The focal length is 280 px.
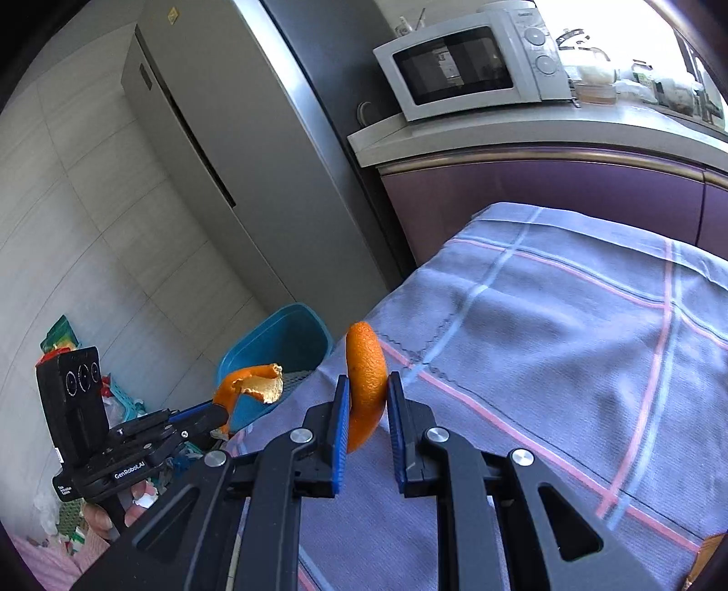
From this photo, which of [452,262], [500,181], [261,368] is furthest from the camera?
[500,181]

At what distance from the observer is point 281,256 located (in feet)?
3.09

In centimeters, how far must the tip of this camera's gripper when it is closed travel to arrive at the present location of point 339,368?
10.2

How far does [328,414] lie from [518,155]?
521 millimetres

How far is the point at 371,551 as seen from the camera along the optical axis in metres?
0.12

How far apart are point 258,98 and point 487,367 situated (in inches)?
26.61

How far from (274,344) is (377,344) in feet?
1.28

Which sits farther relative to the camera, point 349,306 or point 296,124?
point 349,306

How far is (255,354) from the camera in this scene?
0.47 m

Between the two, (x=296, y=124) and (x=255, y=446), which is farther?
(x=296, y=124)

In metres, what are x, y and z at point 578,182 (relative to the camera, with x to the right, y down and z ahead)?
(0.376, -0.235, 0.347)

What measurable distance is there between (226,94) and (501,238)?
71.4 cm

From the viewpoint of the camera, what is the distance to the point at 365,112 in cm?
58.0

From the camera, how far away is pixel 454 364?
19.2 cm

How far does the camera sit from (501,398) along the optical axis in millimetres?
157

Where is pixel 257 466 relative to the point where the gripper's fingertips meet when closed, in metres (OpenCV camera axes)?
(-0.034, 0.009, -0.059)

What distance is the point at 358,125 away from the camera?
0.58 metres

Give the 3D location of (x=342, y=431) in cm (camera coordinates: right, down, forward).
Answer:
(-0.8, 3.8, 8.7)

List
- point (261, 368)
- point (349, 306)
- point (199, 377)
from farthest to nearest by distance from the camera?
point (199, 377)
point (349, 306)
point (261, 368)

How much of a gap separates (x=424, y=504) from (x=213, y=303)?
143.4 cm

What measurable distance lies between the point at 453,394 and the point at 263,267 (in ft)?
3.51

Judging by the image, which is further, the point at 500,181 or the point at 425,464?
the point at 500,181

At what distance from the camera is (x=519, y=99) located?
41.7cm

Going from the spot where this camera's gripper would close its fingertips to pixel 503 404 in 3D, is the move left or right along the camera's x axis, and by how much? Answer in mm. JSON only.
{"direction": "right", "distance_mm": 84}

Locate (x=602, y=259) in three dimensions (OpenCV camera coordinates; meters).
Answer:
(0.213, -0.050, 0.182)

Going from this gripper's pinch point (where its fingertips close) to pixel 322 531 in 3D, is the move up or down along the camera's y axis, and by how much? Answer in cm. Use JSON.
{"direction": "down", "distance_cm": 10.3}

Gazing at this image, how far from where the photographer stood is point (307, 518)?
15.0 centimetres
